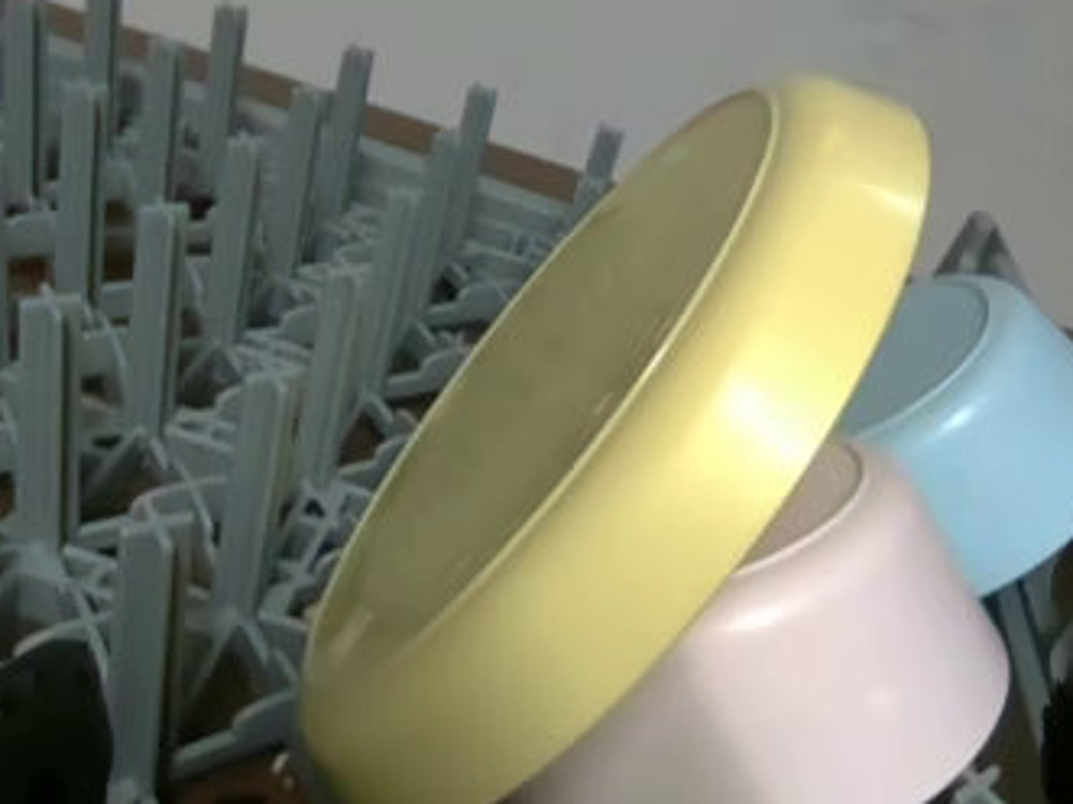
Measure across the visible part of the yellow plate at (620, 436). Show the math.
Real size ~ 14.8 cm
Edges: (347, 801), (874, 98)
Size in the image = sqrt((874 - 347)**2 + (801 - 98)**2) = 879 px
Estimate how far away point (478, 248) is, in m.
0.468
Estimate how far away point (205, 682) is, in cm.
26.0
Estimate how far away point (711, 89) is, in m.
0.587
